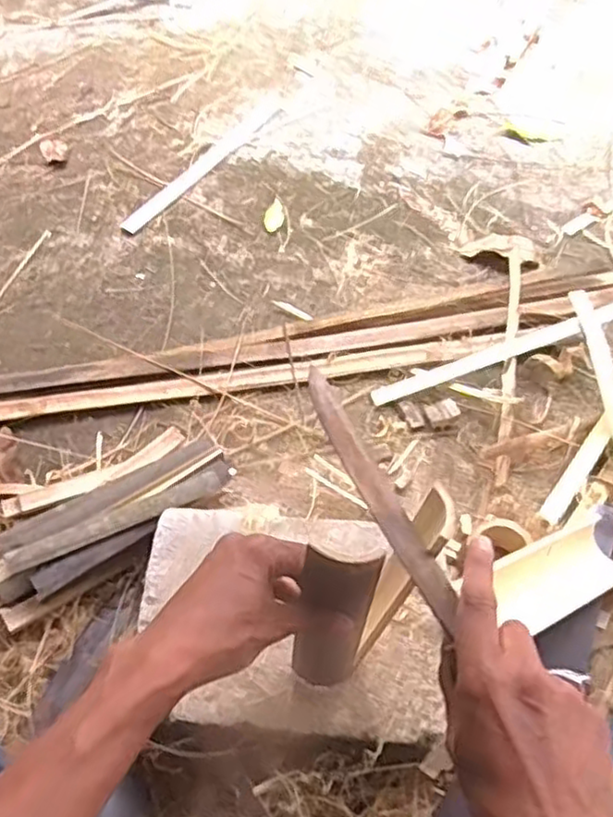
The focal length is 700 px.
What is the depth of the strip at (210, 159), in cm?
114.3
